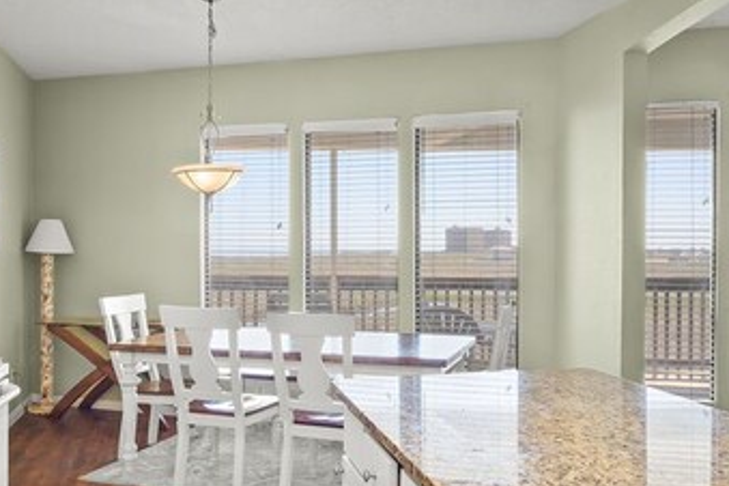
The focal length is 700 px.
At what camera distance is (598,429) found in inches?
62.2

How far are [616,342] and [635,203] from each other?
0.81m

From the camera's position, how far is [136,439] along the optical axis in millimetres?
4544

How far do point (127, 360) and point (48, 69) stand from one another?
107 inches

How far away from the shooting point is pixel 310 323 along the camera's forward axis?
11.0 ft

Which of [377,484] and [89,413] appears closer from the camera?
[377,484]

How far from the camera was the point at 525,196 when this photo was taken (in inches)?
196

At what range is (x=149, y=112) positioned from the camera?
5552mm

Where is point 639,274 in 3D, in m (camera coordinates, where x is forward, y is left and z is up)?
(4.06, -1.59, -0.18)

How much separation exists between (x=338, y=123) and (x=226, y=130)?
89cm

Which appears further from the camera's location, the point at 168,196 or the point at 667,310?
the point at 168,196

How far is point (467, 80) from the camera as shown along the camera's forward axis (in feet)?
16.6

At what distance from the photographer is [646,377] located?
4.53 m

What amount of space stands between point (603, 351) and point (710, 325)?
815 mm

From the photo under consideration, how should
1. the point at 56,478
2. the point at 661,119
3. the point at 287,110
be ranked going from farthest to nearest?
1. the point at 287,110
2. the point at 661,119
3. the point at 56,478

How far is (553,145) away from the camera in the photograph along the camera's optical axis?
493 centimetres

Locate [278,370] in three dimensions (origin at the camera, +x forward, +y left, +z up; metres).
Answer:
(3.47, 0.43, -0.64)

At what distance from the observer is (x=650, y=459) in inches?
53.3

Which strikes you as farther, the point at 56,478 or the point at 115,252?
the point at 115,252

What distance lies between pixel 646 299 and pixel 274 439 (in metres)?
2.53

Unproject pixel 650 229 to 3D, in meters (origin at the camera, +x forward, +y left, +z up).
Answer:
(4.53, -1.84, 0.09)

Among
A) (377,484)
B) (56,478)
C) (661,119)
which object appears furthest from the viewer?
(661,119)

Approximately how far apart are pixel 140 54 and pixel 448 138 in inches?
90.9
